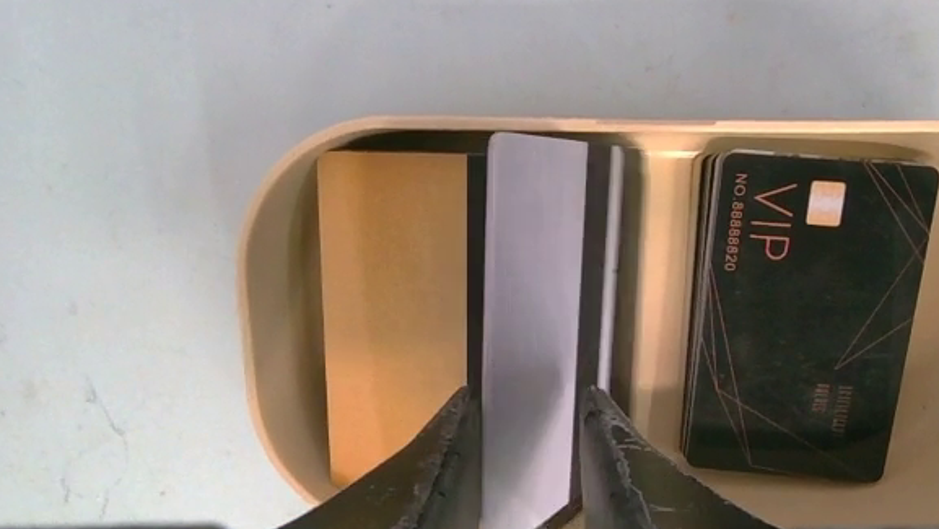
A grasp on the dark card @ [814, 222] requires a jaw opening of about 6 cm.
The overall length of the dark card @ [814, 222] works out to 8 cm.
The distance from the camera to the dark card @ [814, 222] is 17 cm.
